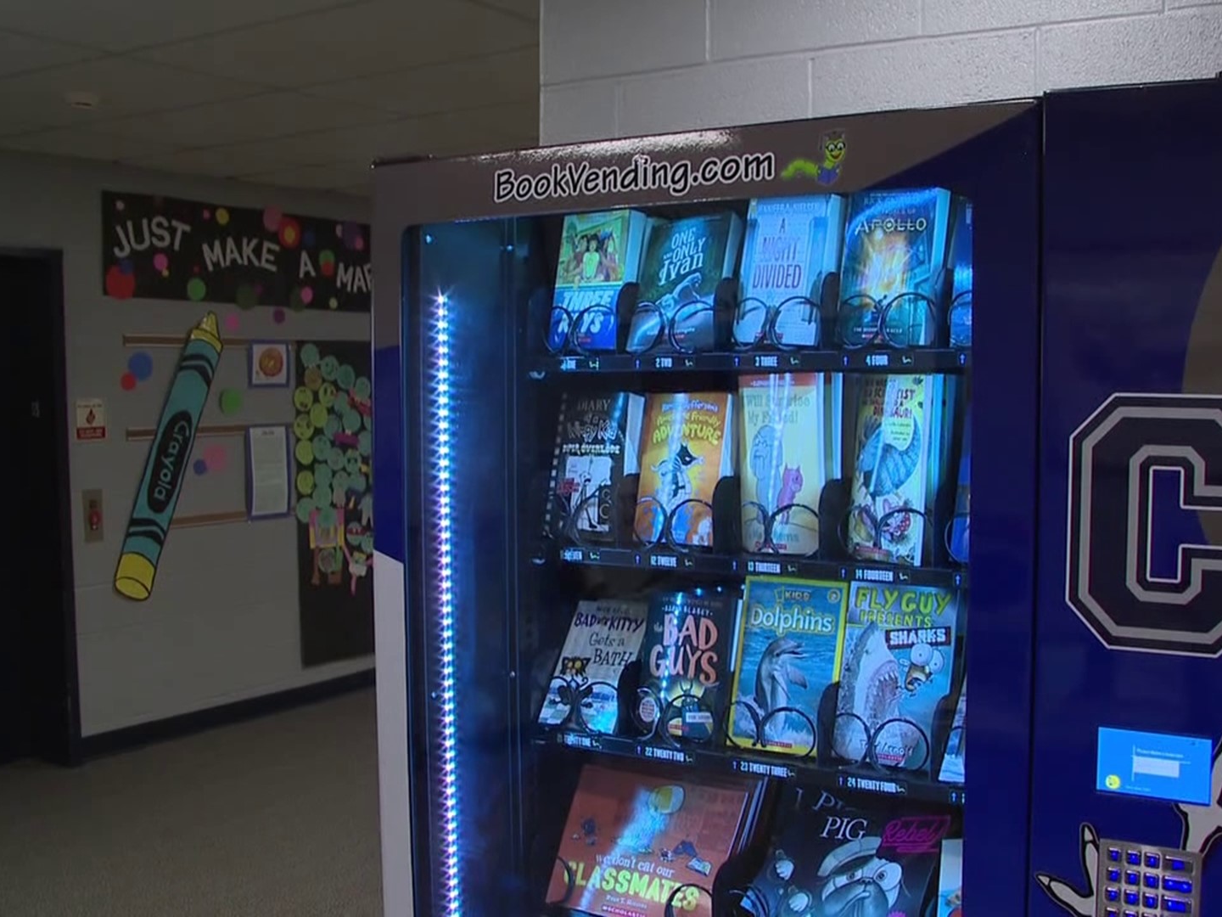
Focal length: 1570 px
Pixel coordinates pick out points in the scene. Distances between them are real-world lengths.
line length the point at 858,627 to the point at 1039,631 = 0.4 metres
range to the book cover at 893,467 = 1.8 metres
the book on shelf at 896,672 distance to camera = 1.8 metres
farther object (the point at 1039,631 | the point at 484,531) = the point at 484,531
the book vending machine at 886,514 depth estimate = 1.8 metres
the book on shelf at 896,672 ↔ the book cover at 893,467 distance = 0.2 metres
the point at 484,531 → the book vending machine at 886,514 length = 0.5 metres
